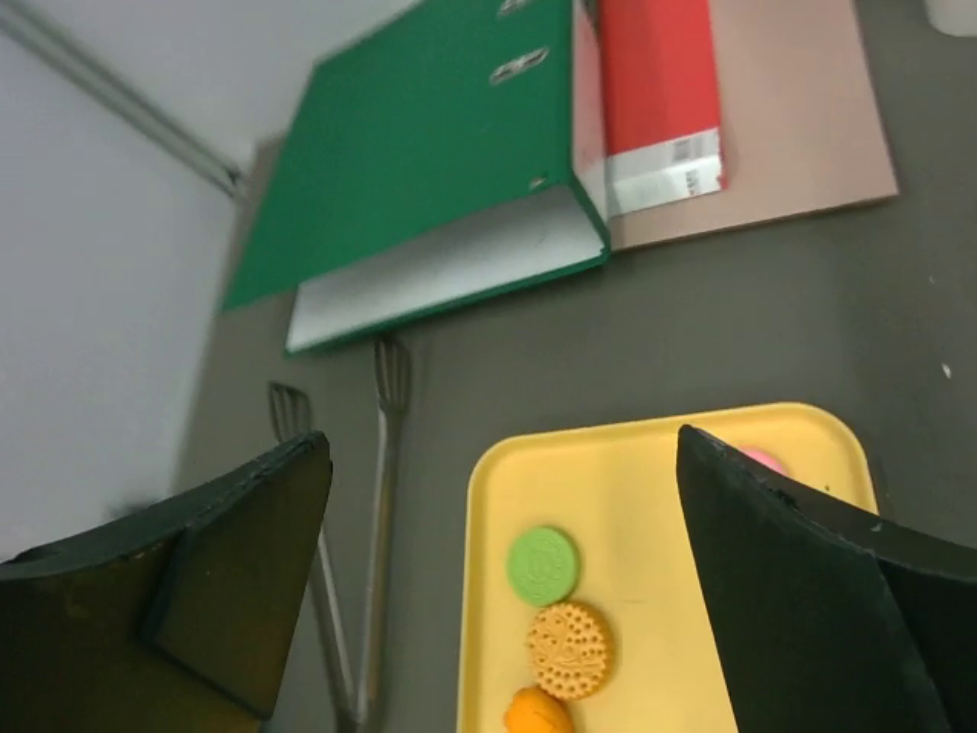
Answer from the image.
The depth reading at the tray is 350 millimeters.
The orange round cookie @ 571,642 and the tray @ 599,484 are 87 millimeters apart.
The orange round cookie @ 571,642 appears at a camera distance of 314 millimeters.
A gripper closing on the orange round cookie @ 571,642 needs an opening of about 46 millimeters.
